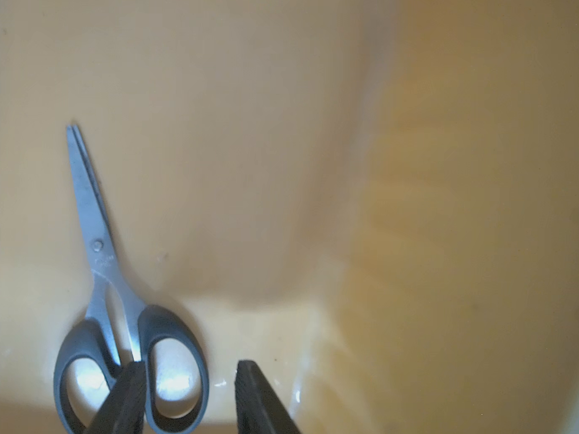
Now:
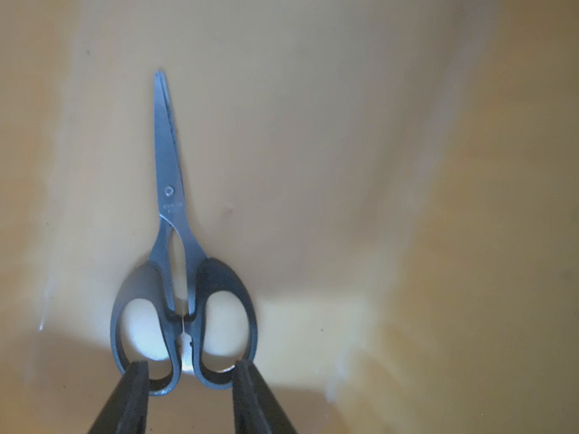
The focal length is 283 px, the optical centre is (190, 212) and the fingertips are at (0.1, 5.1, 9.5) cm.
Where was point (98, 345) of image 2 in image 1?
[44, 409]
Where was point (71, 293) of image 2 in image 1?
[8, 360]
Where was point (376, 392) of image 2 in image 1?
[342, 398]
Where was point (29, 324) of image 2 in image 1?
out of view
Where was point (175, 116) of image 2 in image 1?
[95, 167]
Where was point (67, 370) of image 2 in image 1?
out of view
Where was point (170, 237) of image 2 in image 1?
[106, 290]
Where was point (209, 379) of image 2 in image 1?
[165, 428]
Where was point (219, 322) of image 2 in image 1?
[168, 369]
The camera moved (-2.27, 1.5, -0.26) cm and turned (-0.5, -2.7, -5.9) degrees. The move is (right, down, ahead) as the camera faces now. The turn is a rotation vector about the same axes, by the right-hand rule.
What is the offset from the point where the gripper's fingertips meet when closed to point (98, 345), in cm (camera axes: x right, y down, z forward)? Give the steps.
Match in image 1: (44, 409)
Lens distortion: small
Without the rotation = (44, 409) rotated by (0.5, 2.7, 5.9) degrees = (43, 386)
Parallax in x = 43 - 98 = -55 px
Pixels from centre = 43 - 190 = -147 px
Depth = (focal length · move right - pixels from centre · move ahead) / parallax = (283 · (-2.27) - (-147) · (-0.26)) / (-55) = (-642.41 - 38.22) / (-55) = -680.63 / (-55) = 12.4 cm
Right of the camera ≈ -4.0 cm
Down from the camera ≈ 5.4 cm
Offset = (right, down, depth) - fingertips = (-4.0, 5.4, 12.4) - (0.1, 5.1, 9.5) = (-4.1, 0.3, 2.9) cm
If I closed now, would that point be between the fingertips? no
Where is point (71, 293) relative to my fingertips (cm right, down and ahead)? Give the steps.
Match in image 1: (8, 360)
Lens distortion: small
Without the rotation = (8, 360) rotated by (0.5, 2.7, 5.9) degrees = (14, 334)
Parallax in x = 14 - 71 = -57 px
Pixels from centre = 14 - 190 = -176 px
Depth = (focal length · move right - pixels from centre · move ahead) / parallax = (283 · (-2.27) - (-176) · (-0.26)) / (-57) = (-642.41 - 45.76) / (-57) = -688.17 / (-57) = 12.1 cm
Right of the camera ≈ -5.1 cm
Down from the camera ≈ 3.2 cm
Offset = (right, down, depth) - fingertips = (-5.1, 3.2, 12.1) - (0.1, 5.1, 9.5) = (-5.2, -1.9, 2.6) cm
If I closed now, would that point be between the fingertips? no
